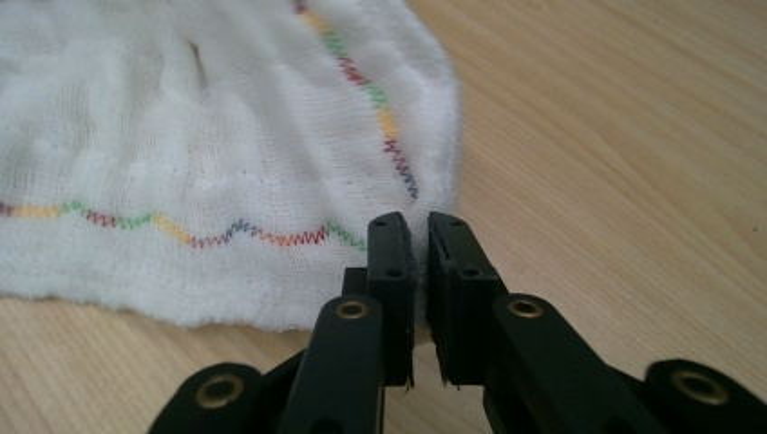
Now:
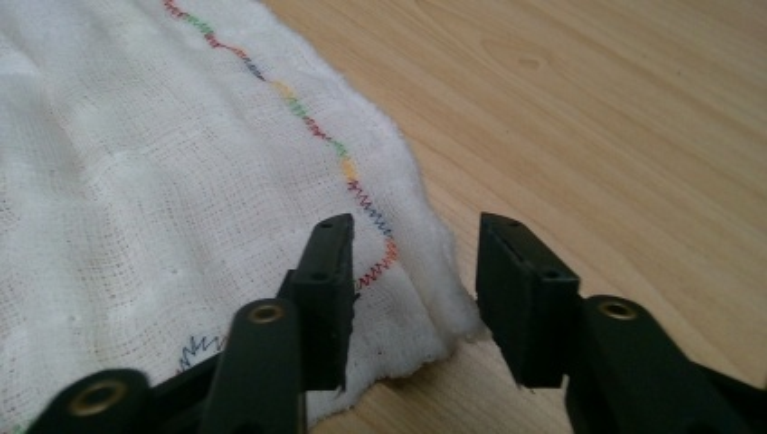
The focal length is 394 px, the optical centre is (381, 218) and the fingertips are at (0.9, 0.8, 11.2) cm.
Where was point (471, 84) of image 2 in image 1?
[488, 16]
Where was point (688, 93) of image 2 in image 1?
[662, 35]
